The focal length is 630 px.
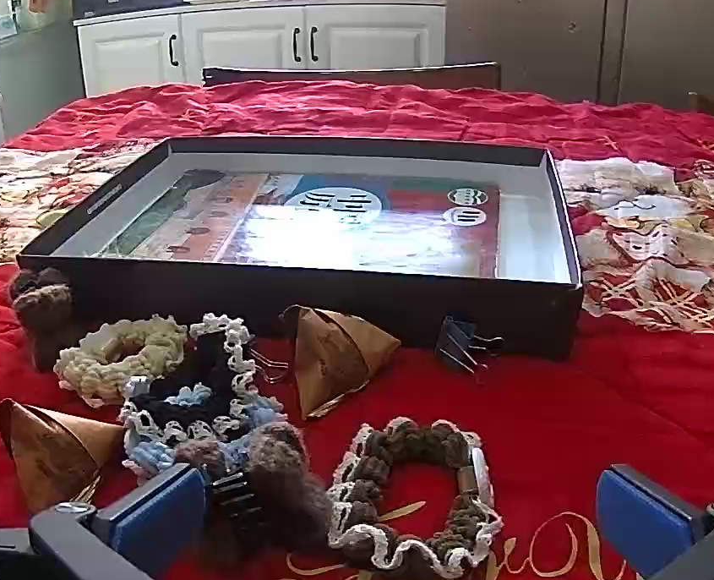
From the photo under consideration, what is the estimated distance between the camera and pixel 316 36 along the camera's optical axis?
1875mm

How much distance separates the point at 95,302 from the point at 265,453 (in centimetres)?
19.0

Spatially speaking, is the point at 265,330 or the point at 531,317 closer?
the point at 531,317

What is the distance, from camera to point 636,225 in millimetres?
424

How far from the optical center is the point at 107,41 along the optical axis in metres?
2.02

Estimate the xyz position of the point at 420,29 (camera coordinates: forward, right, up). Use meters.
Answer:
(1.791, 0.182, 0.792)

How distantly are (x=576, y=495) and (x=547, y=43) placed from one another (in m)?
1.42

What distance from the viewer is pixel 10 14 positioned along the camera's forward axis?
1860 mm

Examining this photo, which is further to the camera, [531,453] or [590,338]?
[590,338]

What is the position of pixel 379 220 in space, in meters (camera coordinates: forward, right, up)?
(0.431, 0.015, 0.048)

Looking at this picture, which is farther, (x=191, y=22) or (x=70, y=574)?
(x=191, y=22)

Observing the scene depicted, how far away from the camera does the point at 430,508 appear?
0.22 meters

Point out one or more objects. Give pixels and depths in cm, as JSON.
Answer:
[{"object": "open black box", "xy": [323, 292], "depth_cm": 30.4}, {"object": "binder clip", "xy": [466, 347], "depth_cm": 29.1}, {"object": "brown braided scrunchie", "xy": [420, 503], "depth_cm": 22.7}]

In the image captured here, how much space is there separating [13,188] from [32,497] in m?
0.44

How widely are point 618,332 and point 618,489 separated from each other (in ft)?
0.73

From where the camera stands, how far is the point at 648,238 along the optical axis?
0.40m

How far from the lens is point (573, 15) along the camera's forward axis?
1.36 m

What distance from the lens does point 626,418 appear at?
0.26 metres
